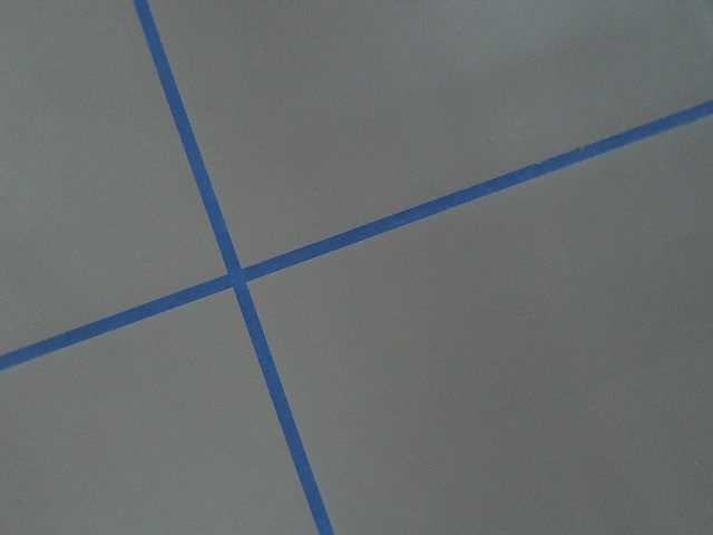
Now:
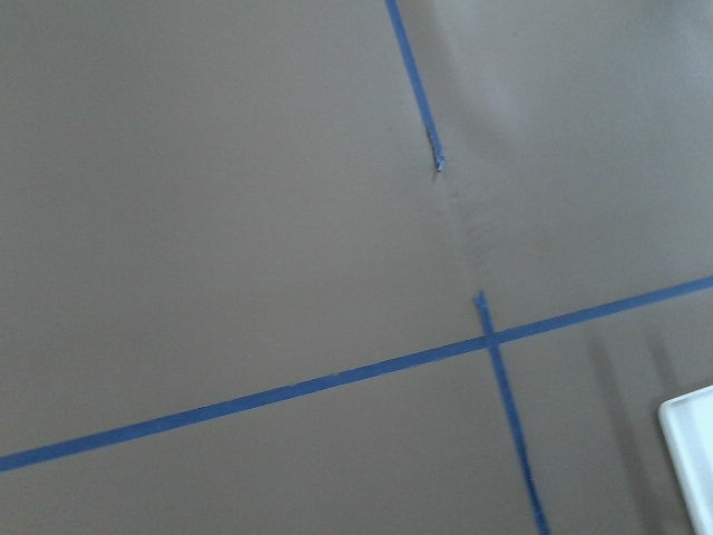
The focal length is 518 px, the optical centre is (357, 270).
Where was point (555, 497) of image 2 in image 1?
out of view
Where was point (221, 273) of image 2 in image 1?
[442, 60]
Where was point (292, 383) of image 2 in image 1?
[532, 165]
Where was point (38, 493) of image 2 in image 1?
[315, 285]
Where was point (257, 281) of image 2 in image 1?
[480, 64]
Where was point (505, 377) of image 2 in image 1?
out of view
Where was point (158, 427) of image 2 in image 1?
[410, 218]
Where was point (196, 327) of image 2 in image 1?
[428, 118]
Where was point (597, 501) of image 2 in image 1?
out of view
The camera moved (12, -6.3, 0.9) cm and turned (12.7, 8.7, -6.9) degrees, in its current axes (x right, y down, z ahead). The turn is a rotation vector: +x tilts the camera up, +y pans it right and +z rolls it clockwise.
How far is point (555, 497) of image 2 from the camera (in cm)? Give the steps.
In image 1: out of view, so can't triangulate
Depth ≈ 40.8 cm
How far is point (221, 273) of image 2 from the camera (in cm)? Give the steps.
In image 1: (442, 60)
Lens distortion: small
Corrected for the turn = (442, 60) rotated by (-12.7, -8.7, 6.9) degrees = (376, 193)
Disparity in x = 376 - 221 = 155 px
Pixels from centre = 376 - 357 = 19 px
Depth = (focal length * move right - pixels from centre * move ahead) / disparity = (518 * 12 - 19 * 0.9) / 155 = (6216 - 17.1) / 155 = 6198.9 / 155 = 40.0 cm
